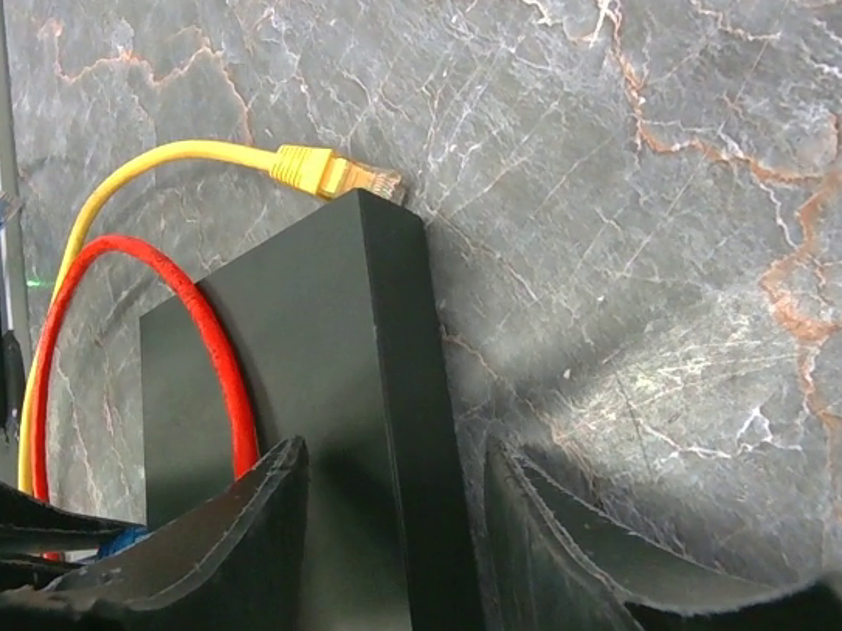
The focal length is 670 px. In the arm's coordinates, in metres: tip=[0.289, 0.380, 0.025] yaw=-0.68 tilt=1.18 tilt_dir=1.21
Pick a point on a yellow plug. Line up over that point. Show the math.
Yellow plug: pixel (310, 169)
Going straight down, the gripper lands at: (396, 451)
Offset right in the image ≈ -0.034 m
Offset up in the image ≈ 0.080 m
Image right, in the arm's axes = (cos(yaw), sin(yaw)) = (cos(-0.68), sin(-0.68)) = (0.778, -0.629)
Image up, in the arm's axes = (-sin(yaw), cos(yaw)) = (0.629, 0.778)
Move = offset right · image right + offset up · image up = -0.034 · (0.778, -0.629) + 0.080 · (0.629, 0.778) = (0.024, 0.084) m
Goal = tip + move = (0.289, 0.380) + (0.024, 0.084) = (0.313, 0.464) m
Length of the move = √(0.024² + 0.084²) = 0.087 m
Lined up to begin with (within 0.02 m)? 0.087 ≥ 0.02, so no
